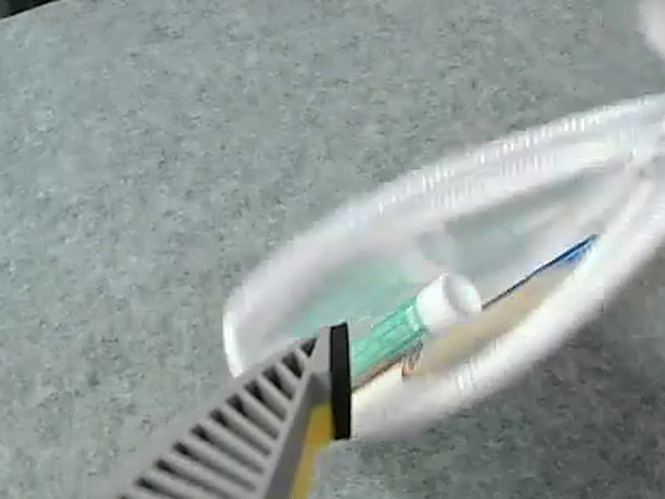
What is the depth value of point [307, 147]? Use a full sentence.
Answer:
The distance between the lens and point [307, 147] is 435 mm.
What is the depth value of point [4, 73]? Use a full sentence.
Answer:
The distance between the lens and point [4, 73] is 493 mm.
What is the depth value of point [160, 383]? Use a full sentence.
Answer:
The distance between the lens and point [160, 383] is 365 mm.
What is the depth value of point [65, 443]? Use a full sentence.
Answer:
The distance between the lens and point [65, 443] is 354 mm.
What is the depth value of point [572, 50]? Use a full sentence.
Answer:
The distance between the lens and point [572, 50] is 454 mm.
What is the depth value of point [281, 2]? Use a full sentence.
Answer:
The distance between the lens and point [281, 2] is 507 mm.
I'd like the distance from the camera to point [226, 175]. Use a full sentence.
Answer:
The distance between the lens and point [226, 175] is 430 mm.
